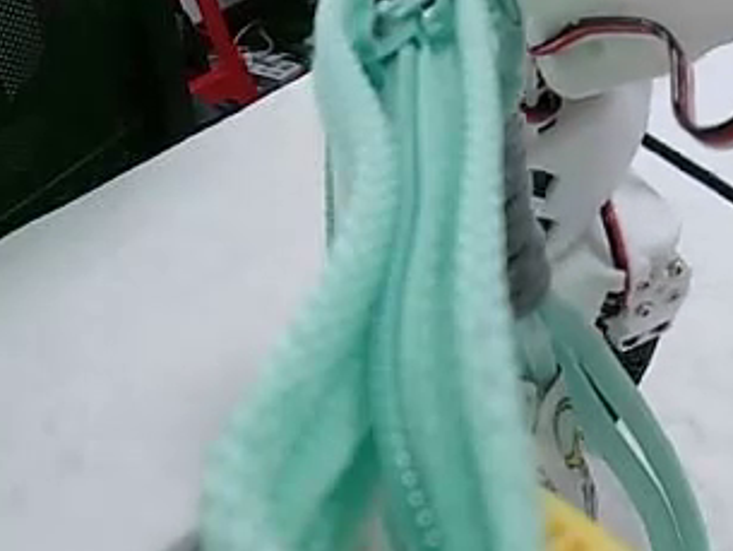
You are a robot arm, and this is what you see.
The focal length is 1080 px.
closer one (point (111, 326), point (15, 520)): point (15, 520)
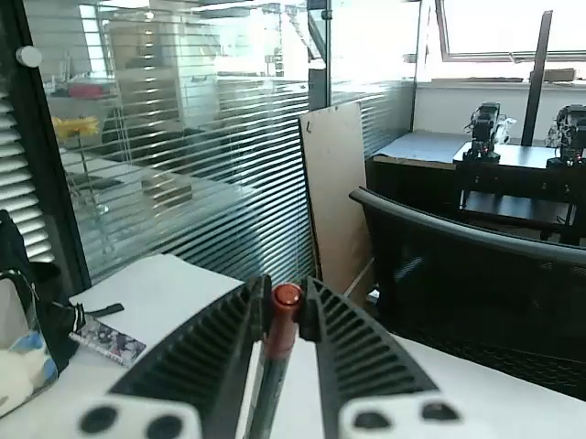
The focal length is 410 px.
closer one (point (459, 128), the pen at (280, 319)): pen at (280, 319)
